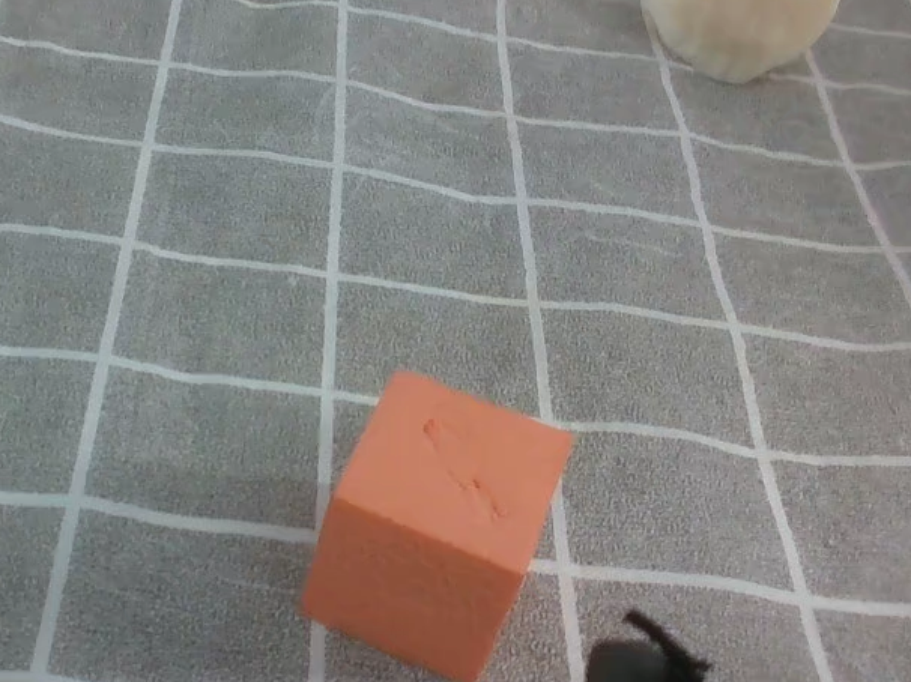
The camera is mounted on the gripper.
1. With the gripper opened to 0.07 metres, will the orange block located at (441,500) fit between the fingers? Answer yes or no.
yes
